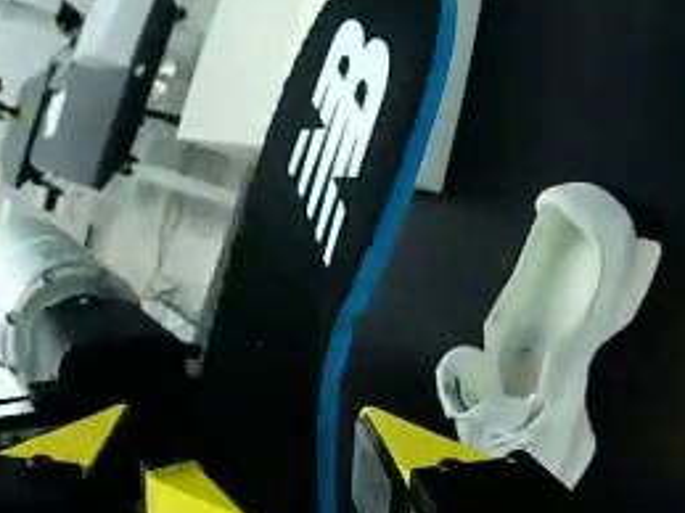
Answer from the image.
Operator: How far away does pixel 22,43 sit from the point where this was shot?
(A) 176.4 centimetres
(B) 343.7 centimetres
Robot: (B)
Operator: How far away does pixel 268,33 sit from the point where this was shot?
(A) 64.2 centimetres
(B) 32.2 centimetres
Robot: (A)
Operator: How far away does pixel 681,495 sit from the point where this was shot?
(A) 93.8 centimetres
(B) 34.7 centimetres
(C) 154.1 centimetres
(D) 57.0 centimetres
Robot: (B)
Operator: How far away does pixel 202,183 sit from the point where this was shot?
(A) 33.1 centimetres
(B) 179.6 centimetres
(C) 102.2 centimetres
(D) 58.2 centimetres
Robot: (B)
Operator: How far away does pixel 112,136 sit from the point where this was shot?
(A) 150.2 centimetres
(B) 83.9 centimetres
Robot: (A)
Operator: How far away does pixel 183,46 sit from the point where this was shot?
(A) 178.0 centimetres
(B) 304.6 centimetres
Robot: (B)
